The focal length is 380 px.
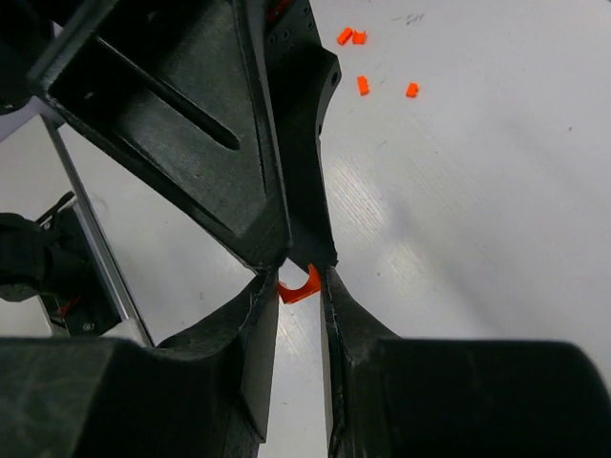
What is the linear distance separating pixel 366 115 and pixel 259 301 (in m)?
0.420

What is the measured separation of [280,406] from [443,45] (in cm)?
51.2

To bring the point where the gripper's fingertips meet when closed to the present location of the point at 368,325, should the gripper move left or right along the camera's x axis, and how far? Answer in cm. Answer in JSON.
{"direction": "right", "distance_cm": 1.8}

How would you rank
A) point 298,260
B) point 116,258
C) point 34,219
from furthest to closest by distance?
point 34,219 > point 116,258 > point 298,260

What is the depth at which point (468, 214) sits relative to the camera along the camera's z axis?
0.420 m

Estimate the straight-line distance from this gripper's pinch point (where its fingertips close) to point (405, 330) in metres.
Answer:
0.292

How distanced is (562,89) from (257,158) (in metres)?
0.466

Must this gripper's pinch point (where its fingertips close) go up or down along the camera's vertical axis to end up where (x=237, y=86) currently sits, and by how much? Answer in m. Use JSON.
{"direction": "up", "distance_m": 0.060}

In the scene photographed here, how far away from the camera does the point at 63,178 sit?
22.41 inches

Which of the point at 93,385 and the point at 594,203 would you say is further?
the point at 594,203

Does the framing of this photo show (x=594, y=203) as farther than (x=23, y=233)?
No

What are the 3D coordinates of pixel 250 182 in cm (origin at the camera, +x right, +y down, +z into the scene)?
(-1.8, -1.3, 10.7)

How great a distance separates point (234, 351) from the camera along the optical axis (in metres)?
0.067

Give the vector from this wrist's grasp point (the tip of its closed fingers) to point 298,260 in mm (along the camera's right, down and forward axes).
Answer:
(-2, -2, 31)

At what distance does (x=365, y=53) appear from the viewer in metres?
0.506

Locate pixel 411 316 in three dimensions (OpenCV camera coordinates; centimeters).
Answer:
(10.8, 9.7, 40.7)

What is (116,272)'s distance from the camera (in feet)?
1.689

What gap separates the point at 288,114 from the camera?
0.195 m

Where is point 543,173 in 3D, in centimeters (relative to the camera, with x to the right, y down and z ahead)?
(25.6, -6.0, 41.2)

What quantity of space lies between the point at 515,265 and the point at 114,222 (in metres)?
0.522

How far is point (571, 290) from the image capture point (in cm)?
37.6

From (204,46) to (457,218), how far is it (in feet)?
1.209

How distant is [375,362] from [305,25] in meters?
0.185

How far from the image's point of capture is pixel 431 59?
0.480 metres

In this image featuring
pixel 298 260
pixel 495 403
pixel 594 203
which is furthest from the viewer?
pixel 594 203

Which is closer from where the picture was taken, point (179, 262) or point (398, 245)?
point (398, 245)

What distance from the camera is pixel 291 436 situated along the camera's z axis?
38.3cm
